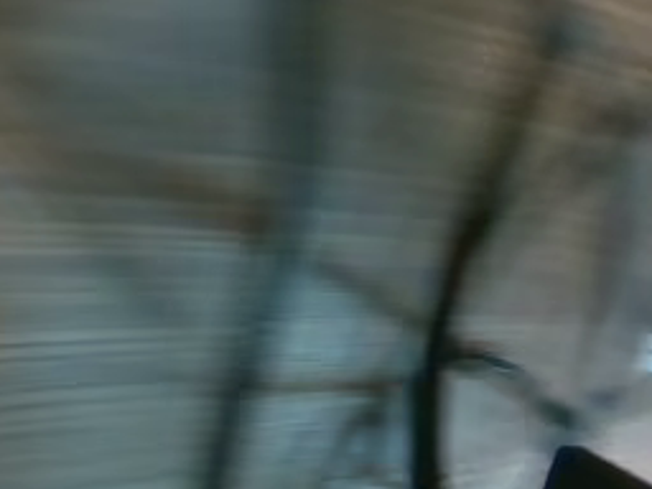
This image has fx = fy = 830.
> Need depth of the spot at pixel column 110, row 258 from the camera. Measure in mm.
Around 132 mm.
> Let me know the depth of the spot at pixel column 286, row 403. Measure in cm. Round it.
It's about 18 cm away.
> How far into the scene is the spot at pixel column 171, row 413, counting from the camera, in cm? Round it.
It's about 16 cm away.
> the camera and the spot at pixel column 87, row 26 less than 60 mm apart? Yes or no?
no
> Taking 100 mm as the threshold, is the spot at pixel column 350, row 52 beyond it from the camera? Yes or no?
yes
